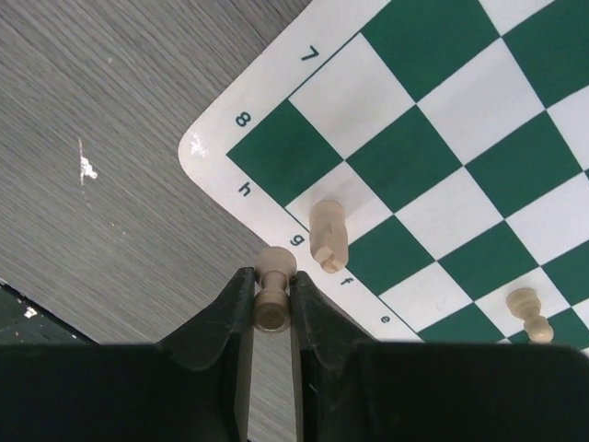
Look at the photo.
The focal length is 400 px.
The camera depth at pixel x=535, y=22 is 15 centimetres.
The camera depth at pixel x=181, y=98 is 17 centimetres.
The camera depth at pixel x=498, y=269 is 21 centimetres.
The camera depth at pixel x=422, y=291 is 22 centimetres.
The camera depth at pixel x=499, y=288 is 21 centimetres.
The camera depth at pixel x=283, y=163 is 18 centimetres.
The distance from pixel x=422, y=291 to pixel x=499, y=288 is 4 centimetres.
Relative to the camera, pixel x=492, y=284 sits at a depth of 21 centimetres.
